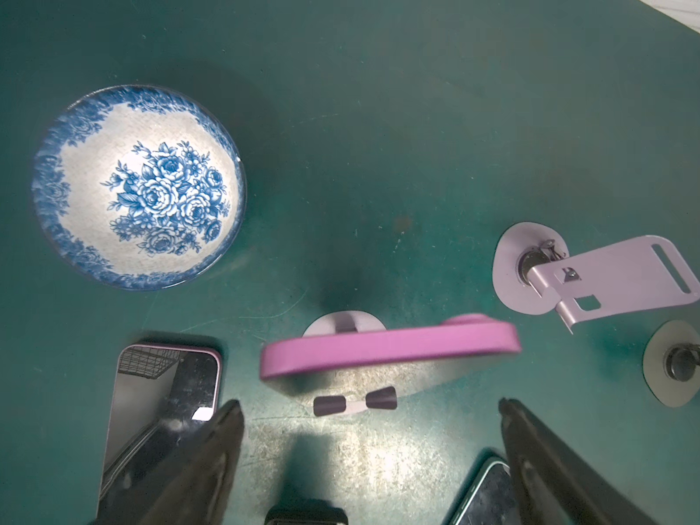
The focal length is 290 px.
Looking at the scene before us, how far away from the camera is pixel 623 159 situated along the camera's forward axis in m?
0.285

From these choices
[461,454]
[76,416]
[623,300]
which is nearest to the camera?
[623,300]

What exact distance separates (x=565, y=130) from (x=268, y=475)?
40.6 centimetres

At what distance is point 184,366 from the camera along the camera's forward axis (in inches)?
9.39

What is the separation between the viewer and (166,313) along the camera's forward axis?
0.244 metres

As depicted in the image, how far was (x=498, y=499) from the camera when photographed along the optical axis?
269 mm

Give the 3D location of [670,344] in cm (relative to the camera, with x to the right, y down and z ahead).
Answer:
(34.2, 8.3, 29.1)

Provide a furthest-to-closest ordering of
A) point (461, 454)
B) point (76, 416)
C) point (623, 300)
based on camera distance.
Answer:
point (461, 454) > point (76, 416) > point (623, 300)

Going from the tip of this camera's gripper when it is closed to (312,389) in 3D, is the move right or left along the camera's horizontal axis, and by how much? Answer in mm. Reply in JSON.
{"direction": "left", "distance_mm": 19}

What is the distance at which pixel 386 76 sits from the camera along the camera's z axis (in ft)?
0.851

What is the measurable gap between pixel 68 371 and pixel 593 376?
46.0 centimetres

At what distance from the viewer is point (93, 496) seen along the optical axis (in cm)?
24.0

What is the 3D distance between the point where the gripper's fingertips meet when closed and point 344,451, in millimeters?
192

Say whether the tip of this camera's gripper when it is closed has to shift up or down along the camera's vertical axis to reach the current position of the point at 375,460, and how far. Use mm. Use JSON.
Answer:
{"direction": "down", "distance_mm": 114}

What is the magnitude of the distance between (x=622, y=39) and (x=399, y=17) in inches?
9.65

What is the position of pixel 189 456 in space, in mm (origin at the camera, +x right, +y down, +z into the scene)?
(-38, 43, 74)

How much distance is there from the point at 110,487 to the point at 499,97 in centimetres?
44.6

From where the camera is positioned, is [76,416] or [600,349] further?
[600,349]

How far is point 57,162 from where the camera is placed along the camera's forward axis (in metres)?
0.191

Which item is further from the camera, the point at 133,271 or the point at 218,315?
the point at 218,315

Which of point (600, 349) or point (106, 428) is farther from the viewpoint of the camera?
point (600, 349)

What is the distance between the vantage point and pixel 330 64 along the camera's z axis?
25.4cm

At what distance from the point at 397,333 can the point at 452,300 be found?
0.214 m

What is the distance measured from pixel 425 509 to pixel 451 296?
0.180 meters

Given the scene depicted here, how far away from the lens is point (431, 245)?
26.5cm

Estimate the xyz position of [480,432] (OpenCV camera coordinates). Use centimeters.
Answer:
(12.3, 14.8, 27.1)

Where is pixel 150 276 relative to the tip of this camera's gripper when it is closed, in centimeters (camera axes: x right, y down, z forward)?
(-13.4, -4.0, 10.3)
